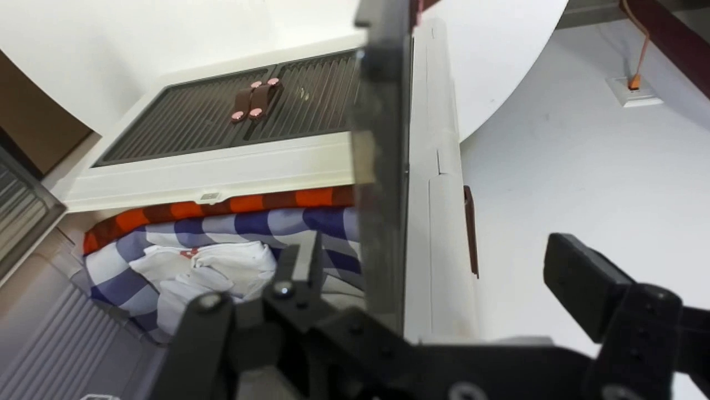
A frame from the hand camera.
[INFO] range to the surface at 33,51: 67.3 cm
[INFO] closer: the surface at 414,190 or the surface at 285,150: the surface at 414,190
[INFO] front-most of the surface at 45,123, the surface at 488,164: the surface at 488,164
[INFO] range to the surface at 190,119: 51.8 cm
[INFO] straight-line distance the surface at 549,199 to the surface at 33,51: 93.3 cm
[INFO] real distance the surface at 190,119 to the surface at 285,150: 18.9 cm
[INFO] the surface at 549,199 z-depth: 76.3 cm
